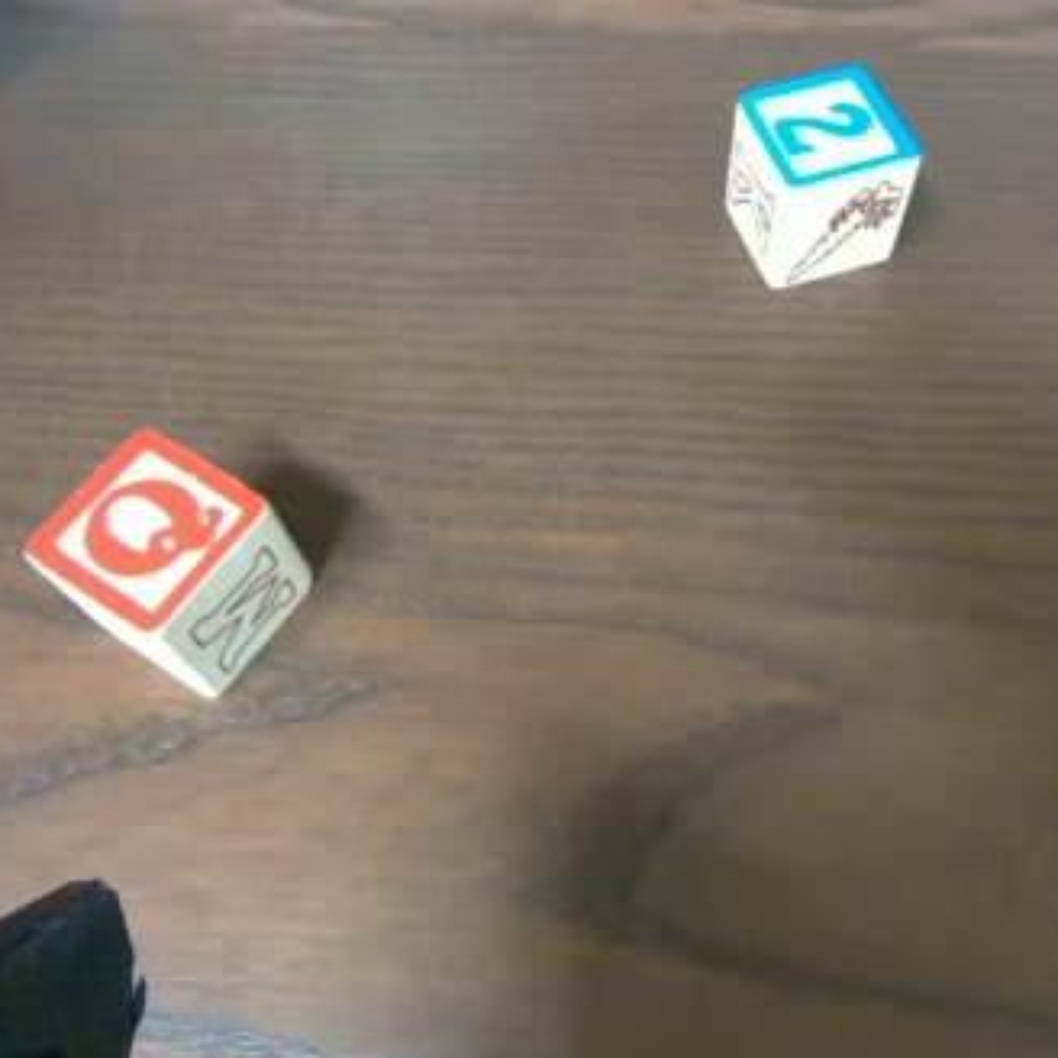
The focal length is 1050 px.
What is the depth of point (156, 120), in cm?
25.5
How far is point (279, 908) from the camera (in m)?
0.18
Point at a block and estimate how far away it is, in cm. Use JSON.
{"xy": [824, 156], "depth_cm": 20.8}
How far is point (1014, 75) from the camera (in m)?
0.26
